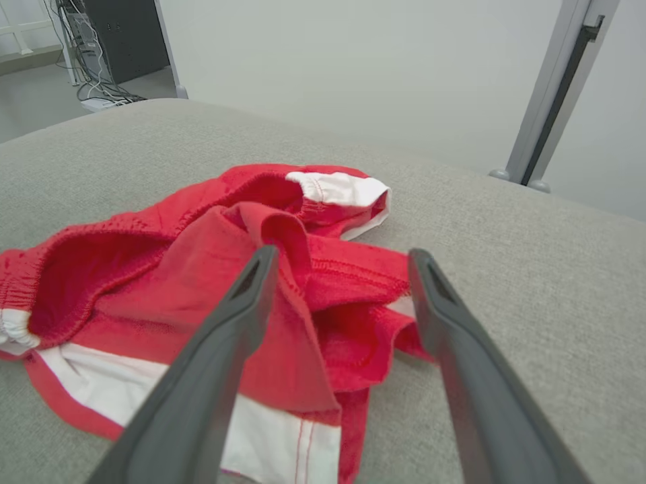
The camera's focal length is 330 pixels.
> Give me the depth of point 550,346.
17.5 cm.
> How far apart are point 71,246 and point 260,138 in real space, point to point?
27.1 cm.
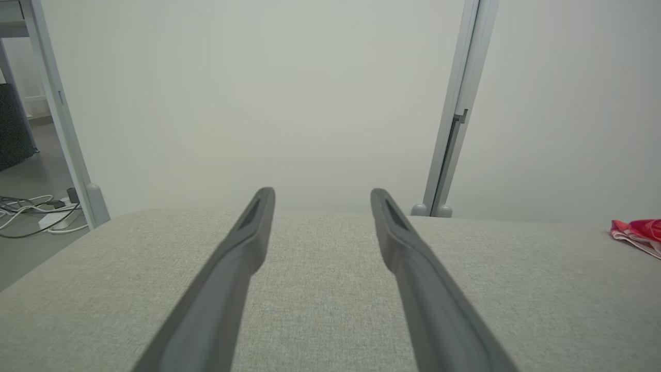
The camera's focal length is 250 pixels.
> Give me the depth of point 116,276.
27.0 cm.
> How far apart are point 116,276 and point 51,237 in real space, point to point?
108.2 cm.
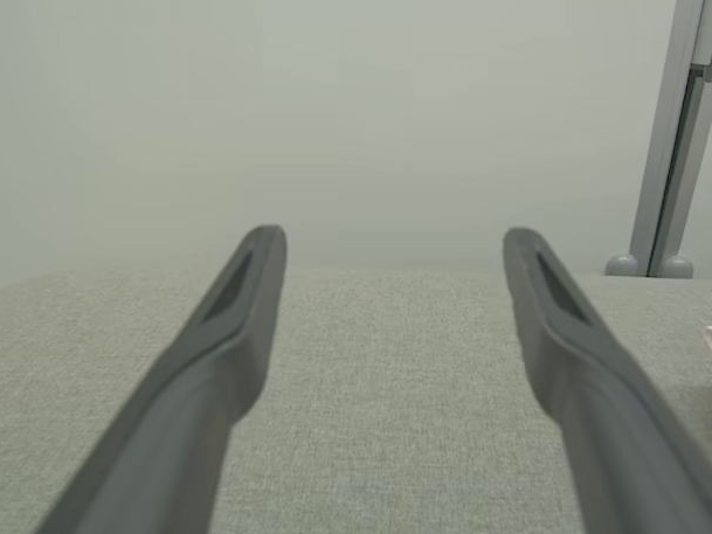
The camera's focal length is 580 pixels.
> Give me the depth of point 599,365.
7.4 cm.
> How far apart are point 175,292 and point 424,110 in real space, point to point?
37.2 cm.
